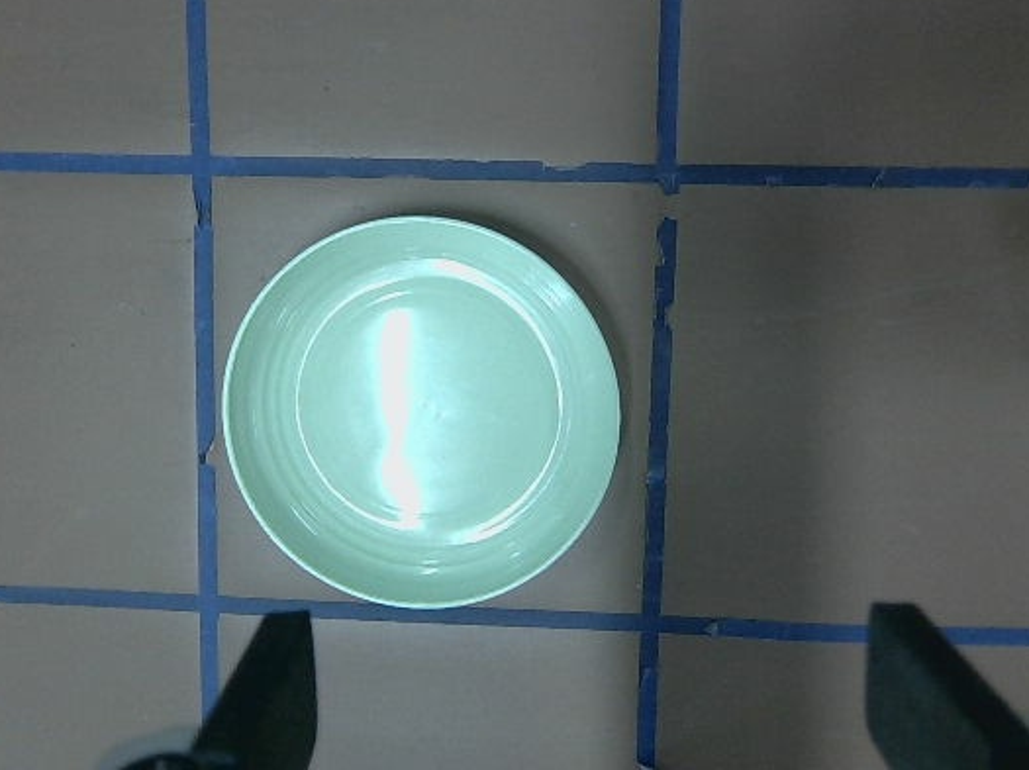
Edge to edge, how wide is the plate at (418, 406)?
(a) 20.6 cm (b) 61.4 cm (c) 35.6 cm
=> (a)
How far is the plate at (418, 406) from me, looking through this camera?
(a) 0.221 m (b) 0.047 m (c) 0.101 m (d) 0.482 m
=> (d)
